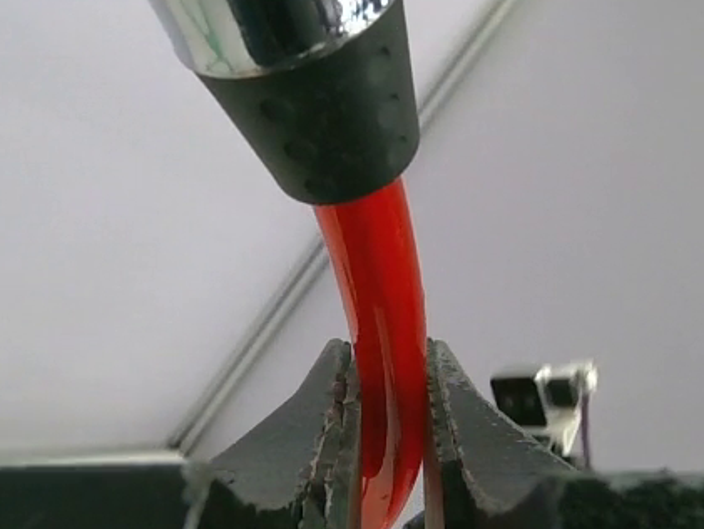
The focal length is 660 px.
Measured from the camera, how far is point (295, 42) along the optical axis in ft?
0.22

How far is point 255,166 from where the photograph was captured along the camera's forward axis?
29.96 inches

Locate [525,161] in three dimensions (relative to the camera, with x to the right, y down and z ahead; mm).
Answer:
(221, -131, 823)

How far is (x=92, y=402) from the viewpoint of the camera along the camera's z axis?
2.578 ft

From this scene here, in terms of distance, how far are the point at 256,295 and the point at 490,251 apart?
32.2 centimetres

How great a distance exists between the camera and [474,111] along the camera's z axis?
0.87 meters

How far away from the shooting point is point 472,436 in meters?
0.09

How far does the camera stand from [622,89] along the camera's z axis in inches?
30.81

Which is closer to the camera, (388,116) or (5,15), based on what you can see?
(388,116)

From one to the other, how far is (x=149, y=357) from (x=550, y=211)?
524 mm

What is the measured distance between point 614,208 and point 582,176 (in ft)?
0.18

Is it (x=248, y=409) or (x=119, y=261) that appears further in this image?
(x=248, y=409)

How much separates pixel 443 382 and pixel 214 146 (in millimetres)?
624

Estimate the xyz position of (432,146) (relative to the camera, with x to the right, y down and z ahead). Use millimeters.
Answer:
(109, -160, 888)

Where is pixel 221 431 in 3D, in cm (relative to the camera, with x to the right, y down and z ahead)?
(-18.5, 23.7, 94.5)

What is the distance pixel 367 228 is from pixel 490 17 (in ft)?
2.88

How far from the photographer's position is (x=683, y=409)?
68.6cm

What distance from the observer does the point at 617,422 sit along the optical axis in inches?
28.12

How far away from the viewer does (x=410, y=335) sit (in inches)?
4.21

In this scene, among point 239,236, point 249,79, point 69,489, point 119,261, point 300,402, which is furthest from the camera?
point 239,236

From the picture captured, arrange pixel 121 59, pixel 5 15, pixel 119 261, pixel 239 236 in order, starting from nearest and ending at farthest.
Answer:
1. pixel 5 15
2. pixel 121 59
3. pixel 119 261
4. pixel 239 236
